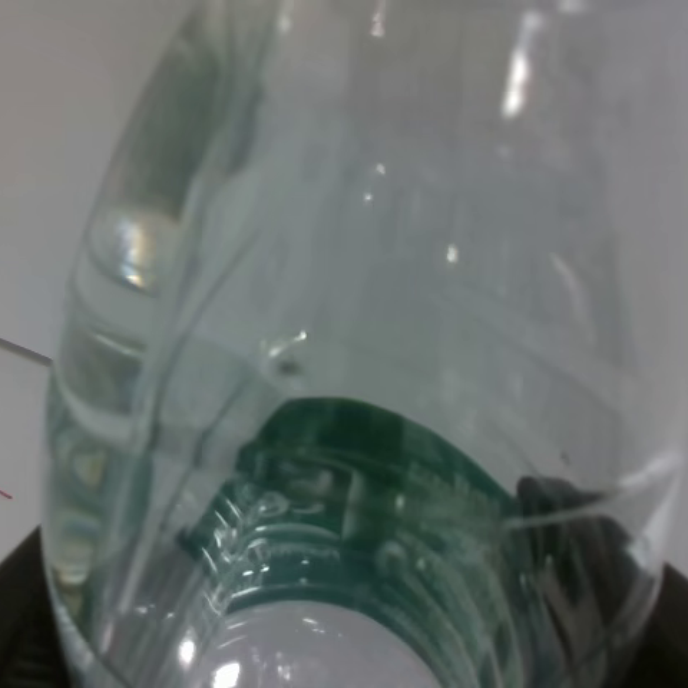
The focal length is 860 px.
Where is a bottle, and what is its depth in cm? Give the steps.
Position in the image: (366, 359)
Opposite edges: (60, 344), (678, 344)
Apparent size = 678 - 60 = 618 px
Physical size ≈ 19.9 cm
Distance from the camera = focal length * physical size / apparent size = 860 * 19.9 / 618 = 27.7 cm
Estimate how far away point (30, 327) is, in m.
0.31
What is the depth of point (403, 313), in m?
0.27
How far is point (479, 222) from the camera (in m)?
0.25
